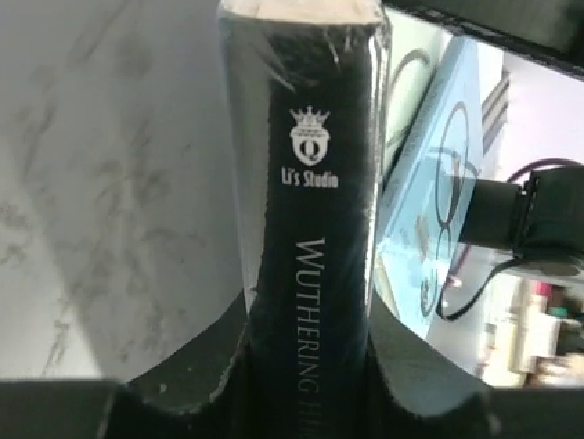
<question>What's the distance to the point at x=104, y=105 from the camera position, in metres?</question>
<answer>Approximately 0.159 m</answer>
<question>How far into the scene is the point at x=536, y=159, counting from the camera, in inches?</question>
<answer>Approximately 29.7 in</answer>
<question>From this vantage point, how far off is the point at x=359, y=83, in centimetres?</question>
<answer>Approximately 6.3 cm</answer>
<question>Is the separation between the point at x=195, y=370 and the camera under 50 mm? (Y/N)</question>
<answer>N</answer>
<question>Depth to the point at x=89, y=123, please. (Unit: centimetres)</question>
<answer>Approximately 15.5 cm</answer>
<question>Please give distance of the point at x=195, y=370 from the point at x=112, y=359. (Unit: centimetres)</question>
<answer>Approximately 10.7 cm</answer>
